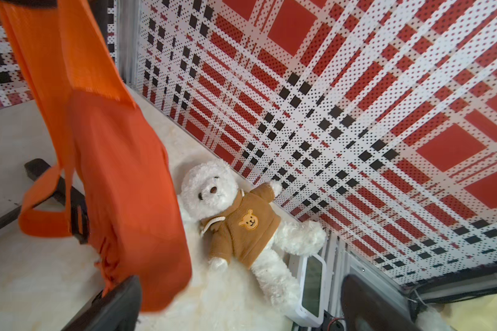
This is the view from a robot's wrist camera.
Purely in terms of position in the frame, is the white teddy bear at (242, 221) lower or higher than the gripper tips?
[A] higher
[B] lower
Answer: [A] higher
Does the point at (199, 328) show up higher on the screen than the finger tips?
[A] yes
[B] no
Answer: [B] no
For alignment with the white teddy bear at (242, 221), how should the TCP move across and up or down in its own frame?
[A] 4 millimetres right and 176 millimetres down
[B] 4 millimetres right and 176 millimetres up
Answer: [A] 4 millimetres right and 176 millimetres down
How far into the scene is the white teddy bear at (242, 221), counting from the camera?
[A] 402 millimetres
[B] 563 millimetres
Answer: [A] 402 millimetres
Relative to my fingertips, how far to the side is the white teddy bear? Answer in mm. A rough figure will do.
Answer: 4 millimetres right.
